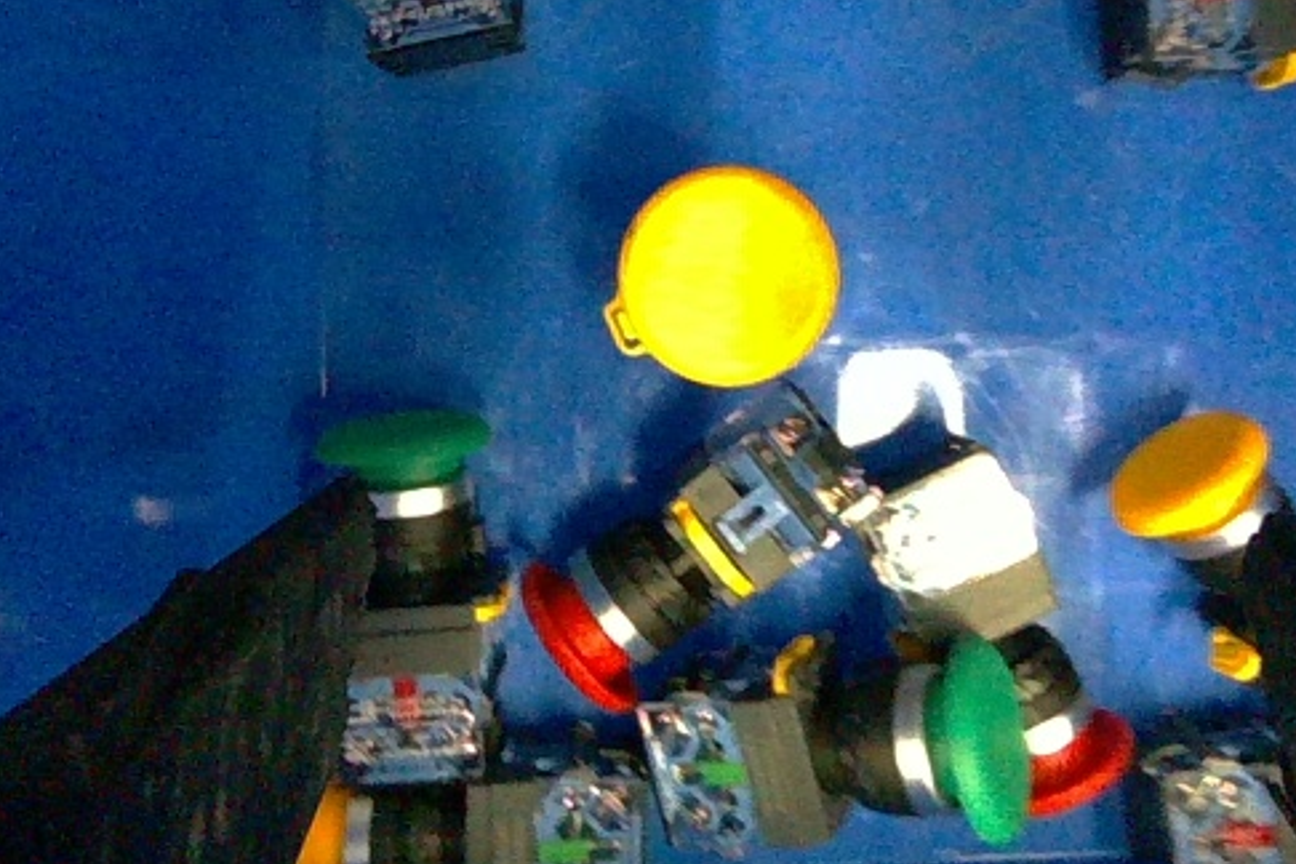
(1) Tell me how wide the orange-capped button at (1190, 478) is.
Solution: 0.036 m.
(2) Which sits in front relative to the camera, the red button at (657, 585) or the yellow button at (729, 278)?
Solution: The yellow button.
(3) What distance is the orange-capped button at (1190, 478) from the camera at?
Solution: 0.229 m.
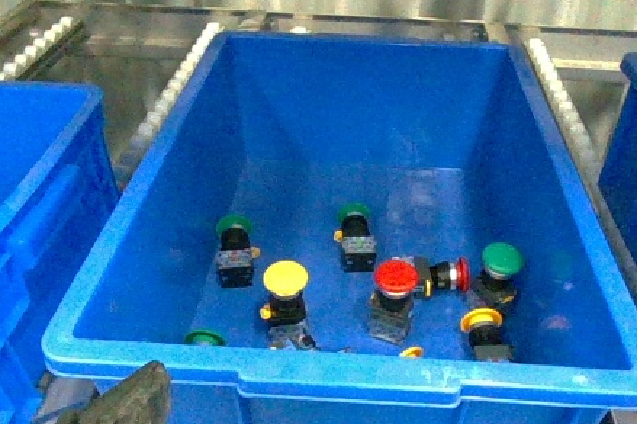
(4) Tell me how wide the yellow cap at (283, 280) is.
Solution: 0.040 m.
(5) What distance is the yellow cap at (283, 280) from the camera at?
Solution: 0.518 m.
